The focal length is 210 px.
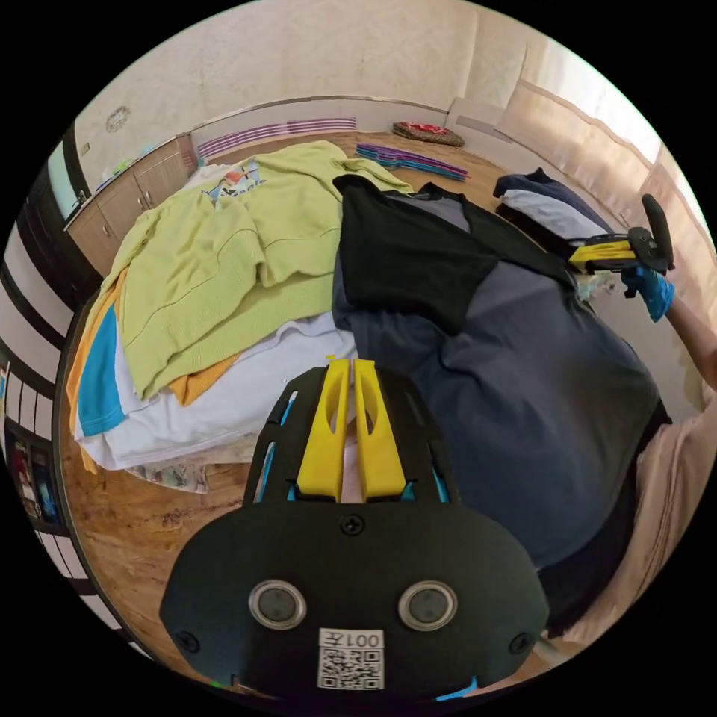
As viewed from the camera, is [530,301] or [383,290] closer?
[383,290]

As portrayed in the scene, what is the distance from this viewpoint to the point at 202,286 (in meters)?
0.202

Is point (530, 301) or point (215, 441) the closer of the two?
point (215, 441)

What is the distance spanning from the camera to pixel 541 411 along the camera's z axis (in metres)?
0.168

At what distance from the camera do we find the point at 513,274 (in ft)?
0.916

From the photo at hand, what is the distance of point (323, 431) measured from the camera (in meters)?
0.079

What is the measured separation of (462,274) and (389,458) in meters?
0.263

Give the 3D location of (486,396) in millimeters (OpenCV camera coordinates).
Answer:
(124, 34, 188)

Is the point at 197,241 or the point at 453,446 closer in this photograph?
the point at 453,446

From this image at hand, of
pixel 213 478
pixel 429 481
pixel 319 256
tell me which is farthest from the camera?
pixel 213 478

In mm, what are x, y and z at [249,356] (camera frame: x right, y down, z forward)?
(-123, -6, 207)

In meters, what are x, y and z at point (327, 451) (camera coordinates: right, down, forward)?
(-0.013, 0.032, 0.072)

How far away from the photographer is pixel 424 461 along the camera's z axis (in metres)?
0.069

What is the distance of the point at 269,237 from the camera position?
231 mm

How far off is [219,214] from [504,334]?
506mm

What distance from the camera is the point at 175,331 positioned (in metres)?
0.179

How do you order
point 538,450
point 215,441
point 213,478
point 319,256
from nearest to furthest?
point 538,450, point 215,441, point 319,256, point 213,478

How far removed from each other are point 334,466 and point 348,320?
0.542 ft

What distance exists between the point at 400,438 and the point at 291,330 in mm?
179

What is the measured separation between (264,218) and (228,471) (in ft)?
2.688

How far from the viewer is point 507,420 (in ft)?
0.562

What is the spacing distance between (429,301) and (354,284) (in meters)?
0.080

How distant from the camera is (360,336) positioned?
206mm
